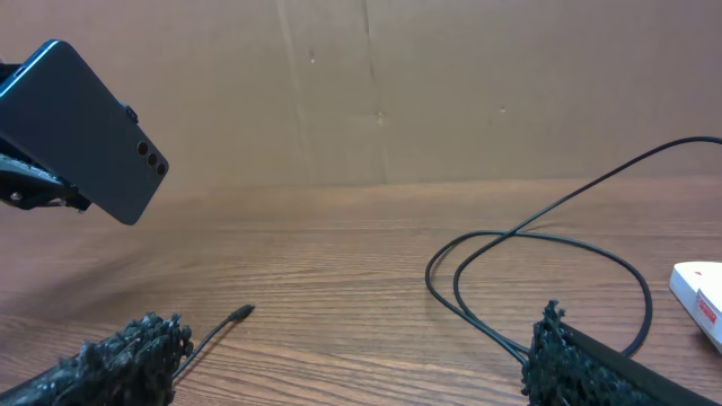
For a straight-on approach to the phone, what lateral and vertical repositioning does the gripper need first, in millimetres? Don't use digits.
Answer:
left two hundred fifteen millimetres / up seven millimetres
In the direction the gripper is pointing, how far off is the phone, in millimetres? Don't use digits.
Answer:
one hundred ninety-four millimetres
